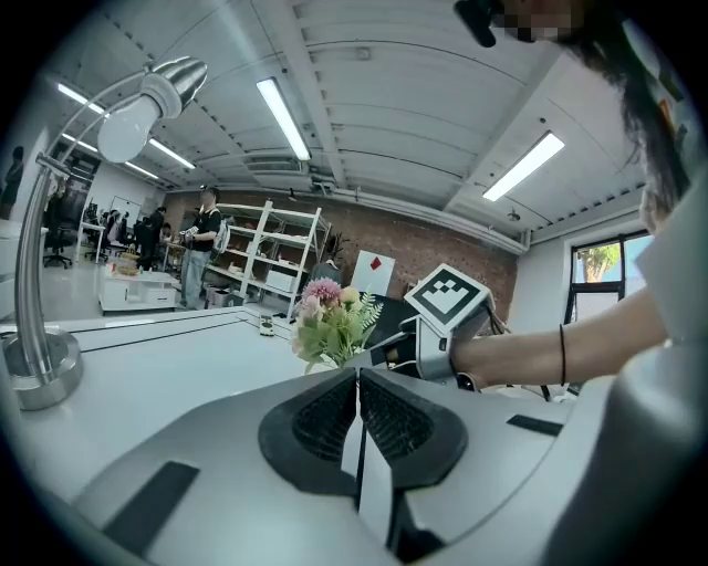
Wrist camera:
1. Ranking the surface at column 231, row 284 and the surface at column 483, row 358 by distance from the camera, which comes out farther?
the surface at column 231, row 284
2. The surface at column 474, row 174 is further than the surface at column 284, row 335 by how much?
about 1.07 metres
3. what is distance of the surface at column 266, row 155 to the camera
about 2.22 metres
